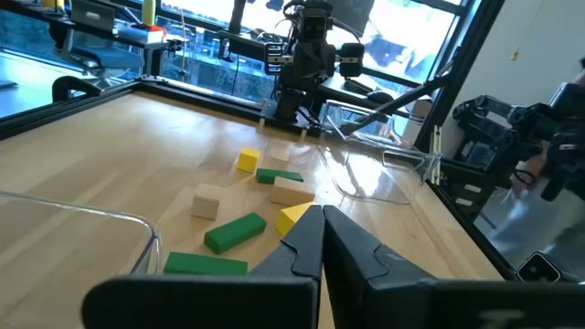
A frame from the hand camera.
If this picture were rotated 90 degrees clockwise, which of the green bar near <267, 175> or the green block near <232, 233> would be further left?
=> The green block.
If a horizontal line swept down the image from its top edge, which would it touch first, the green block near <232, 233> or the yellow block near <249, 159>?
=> The yellow block.
